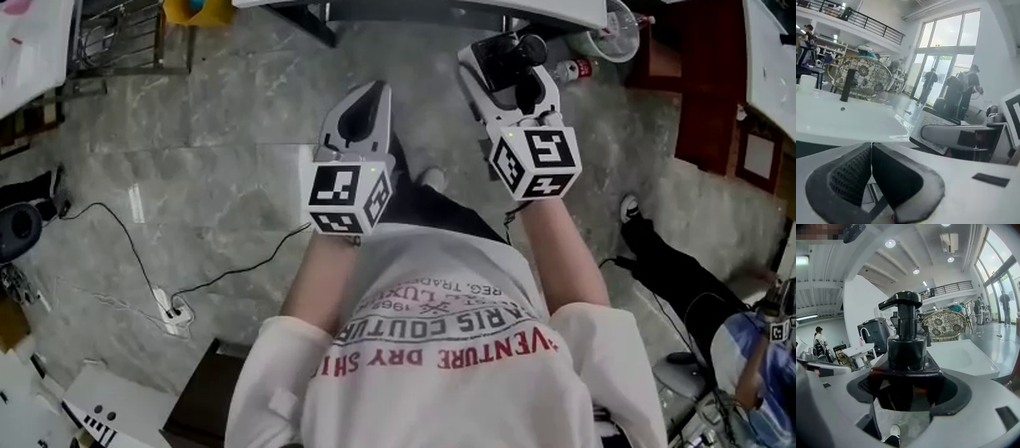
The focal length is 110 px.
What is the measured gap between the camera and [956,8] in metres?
3.500

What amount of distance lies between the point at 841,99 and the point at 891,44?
6.226 meters

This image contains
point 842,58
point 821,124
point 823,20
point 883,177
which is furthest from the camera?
point 823,20

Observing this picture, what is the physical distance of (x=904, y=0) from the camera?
4.476 m

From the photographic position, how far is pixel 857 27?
4187mm

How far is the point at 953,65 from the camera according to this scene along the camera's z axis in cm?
425.0

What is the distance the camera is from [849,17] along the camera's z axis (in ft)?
12.576

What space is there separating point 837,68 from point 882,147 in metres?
0.712

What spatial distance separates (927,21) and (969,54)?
3.113 m

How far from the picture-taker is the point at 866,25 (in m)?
4.434

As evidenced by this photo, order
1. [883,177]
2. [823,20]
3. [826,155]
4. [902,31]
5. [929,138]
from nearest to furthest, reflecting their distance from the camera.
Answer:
[826,155] → [883,177] → [929,138] → [823,20] → [902,31]

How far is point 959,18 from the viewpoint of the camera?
383.6 centimetres

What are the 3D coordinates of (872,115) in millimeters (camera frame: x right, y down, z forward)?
(-170, 18, 542)

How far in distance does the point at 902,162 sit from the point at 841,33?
6.400m

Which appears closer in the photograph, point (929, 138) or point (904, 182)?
point (904, 182)

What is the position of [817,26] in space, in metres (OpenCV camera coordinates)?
(-4.099, -4.026, 3.216)

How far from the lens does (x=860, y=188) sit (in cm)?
9.1

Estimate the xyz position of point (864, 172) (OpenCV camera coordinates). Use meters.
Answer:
(-0.036, 0.057, 0.097)

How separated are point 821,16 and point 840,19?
0.963 metres

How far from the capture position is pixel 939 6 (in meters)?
3.857

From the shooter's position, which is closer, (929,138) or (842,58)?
(929,138)

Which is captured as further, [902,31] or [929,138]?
[902,31]

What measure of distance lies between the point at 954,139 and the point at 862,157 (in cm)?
12.6
